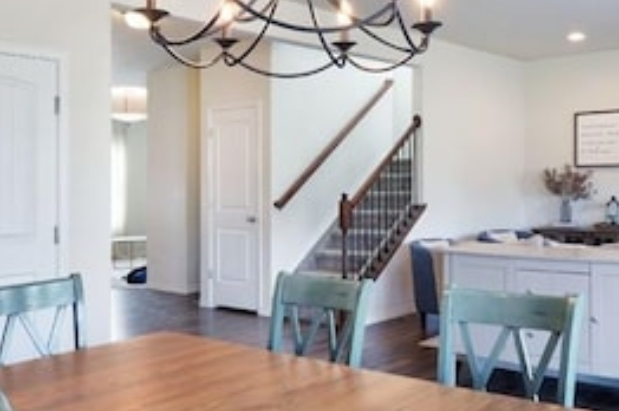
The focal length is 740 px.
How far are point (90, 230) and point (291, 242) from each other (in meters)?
3.19

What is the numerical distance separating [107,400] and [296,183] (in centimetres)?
575

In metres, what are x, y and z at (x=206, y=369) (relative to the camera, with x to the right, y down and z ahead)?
(-0.29, 0.48, 2.21)

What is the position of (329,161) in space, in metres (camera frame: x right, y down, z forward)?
(0.25, -0.45, 8.06)

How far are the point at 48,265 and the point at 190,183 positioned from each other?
14.7 ft

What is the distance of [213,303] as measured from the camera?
7906 millimetres

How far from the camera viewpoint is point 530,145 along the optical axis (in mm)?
8692

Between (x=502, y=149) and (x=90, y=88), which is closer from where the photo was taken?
(x=90, y=88)

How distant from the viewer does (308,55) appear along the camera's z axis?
26.4ft

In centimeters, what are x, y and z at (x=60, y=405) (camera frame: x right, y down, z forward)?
(-60, 49, 189)

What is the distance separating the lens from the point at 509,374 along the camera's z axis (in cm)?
469

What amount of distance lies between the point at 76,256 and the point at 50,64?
1.09 meters

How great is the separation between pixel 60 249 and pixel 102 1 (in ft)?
4.87

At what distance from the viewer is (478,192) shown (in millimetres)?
7930

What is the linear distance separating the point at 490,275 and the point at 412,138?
3254mm

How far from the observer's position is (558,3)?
5.86 m

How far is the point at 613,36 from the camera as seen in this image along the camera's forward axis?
7.25 meters

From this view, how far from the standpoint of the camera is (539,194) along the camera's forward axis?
8.63m

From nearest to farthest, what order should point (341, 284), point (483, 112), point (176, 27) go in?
1. point (341, 284)
2. point (176, 27)
3. point (483, 112)

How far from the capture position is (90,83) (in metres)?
4.62

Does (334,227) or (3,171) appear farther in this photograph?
(334,227)

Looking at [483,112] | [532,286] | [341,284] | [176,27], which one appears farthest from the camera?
[483,112]
